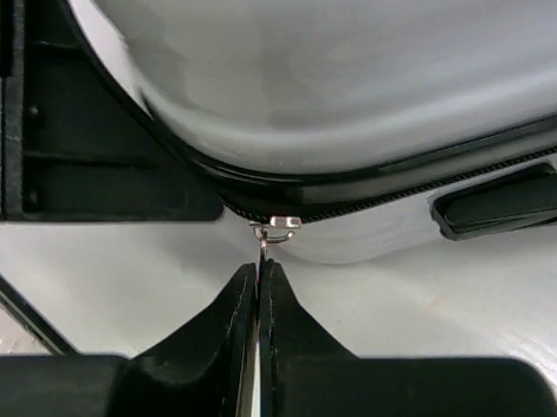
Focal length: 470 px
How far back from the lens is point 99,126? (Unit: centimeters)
Roughly 15.0 cm.
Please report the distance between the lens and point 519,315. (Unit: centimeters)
Approximately 22.1 cm.
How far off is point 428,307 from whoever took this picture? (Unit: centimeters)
Maybe 23.2 cm.
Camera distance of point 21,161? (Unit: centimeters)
Approximately 13.6 cm.
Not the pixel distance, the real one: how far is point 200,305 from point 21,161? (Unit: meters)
Estimated: 0.146 m.
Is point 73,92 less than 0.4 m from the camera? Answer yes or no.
Yes
